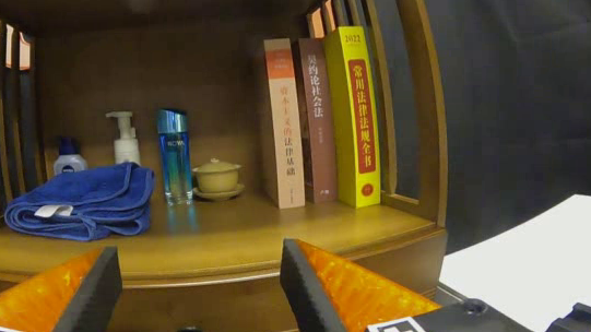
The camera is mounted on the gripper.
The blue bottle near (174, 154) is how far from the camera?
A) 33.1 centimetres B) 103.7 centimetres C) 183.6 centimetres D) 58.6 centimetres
D) 58.6 centimetres
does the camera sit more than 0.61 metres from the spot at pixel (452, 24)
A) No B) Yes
B) Yes
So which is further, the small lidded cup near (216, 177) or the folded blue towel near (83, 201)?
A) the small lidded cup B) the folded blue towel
A) the small lidded cup
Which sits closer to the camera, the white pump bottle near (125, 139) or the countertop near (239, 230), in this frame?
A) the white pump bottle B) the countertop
B) the countertop
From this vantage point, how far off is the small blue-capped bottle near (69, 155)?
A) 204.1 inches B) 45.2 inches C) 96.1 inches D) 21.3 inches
D) 21.3 inches
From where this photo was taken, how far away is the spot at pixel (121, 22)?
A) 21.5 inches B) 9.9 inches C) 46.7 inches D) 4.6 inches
A) 21.5 inches
